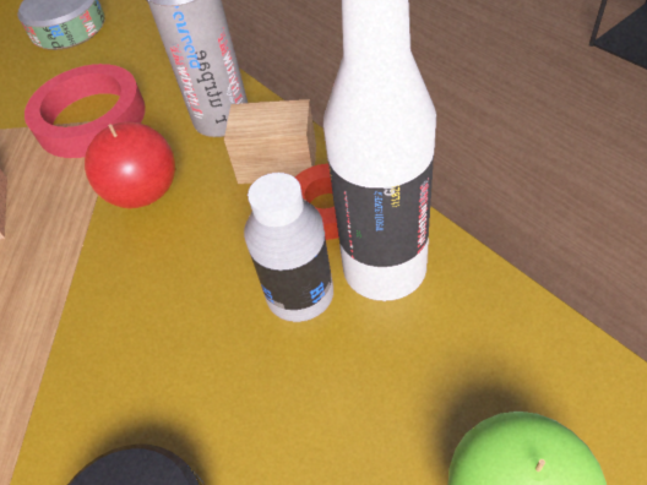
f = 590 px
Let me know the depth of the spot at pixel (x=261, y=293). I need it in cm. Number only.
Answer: 42.1
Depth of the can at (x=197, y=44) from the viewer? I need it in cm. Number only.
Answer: 44.9
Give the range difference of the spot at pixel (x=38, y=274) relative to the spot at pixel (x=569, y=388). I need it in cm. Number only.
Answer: 9.6
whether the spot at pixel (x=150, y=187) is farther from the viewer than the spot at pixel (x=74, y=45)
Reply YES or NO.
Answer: NO
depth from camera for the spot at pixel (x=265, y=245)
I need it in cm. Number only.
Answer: 34.5
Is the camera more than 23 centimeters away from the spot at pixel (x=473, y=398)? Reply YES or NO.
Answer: YES
